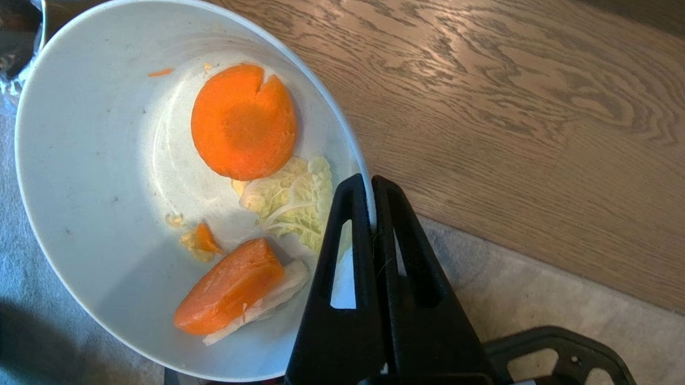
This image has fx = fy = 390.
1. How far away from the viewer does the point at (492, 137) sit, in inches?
27.6 inches
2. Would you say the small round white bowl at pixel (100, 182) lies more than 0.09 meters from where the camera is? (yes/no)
yes
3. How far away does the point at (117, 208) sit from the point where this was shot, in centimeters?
15.0 centimeters
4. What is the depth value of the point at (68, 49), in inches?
4.4 inches
